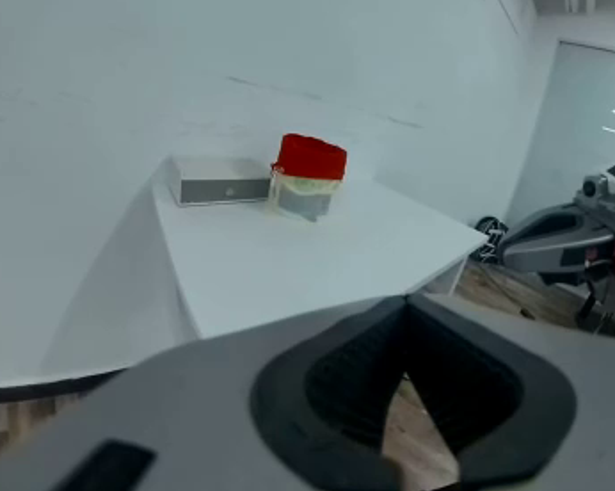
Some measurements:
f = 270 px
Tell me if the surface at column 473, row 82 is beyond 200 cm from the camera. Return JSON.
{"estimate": false}
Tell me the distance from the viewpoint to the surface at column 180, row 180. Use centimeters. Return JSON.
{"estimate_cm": 59.6}
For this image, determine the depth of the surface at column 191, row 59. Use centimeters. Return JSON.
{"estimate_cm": 57.6}
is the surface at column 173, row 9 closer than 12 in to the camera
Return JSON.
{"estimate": false}
